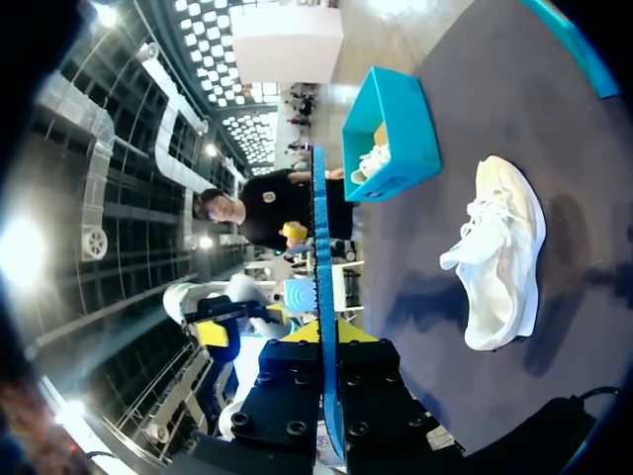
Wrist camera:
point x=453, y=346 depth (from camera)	36.8 cm
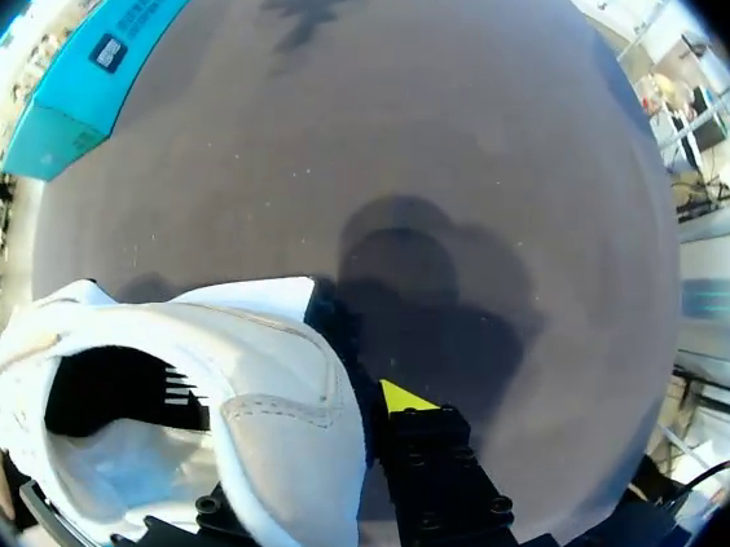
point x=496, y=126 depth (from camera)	15.6 cm
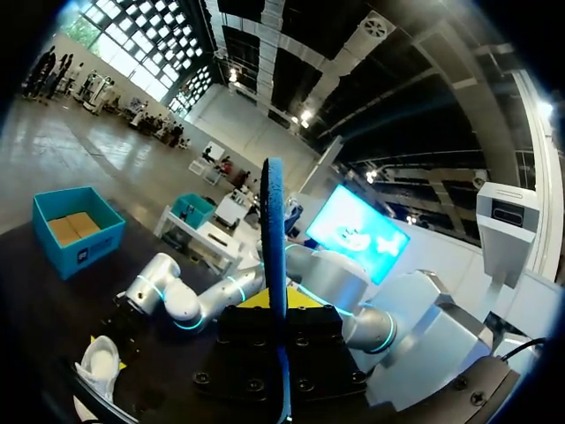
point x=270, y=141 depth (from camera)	813.0 cm
